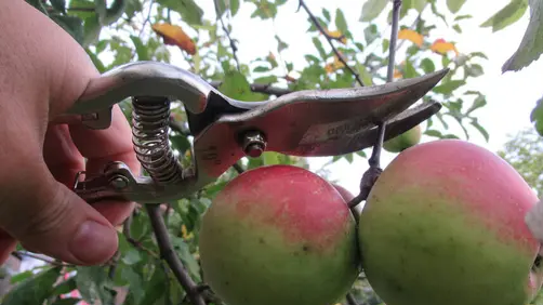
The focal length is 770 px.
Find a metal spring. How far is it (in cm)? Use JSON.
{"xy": [155, 138], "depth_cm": 29.9}
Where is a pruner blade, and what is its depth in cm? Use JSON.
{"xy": [315, 122], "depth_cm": 30.3}
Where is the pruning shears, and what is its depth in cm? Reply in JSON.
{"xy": [233, 126], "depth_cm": 29.0}
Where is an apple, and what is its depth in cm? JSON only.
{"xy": [451, 237], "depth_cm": 26.6}
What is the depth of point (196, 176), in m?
0.318
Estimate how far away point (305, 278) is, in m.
0.281
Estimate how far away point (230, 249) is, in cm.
28.2
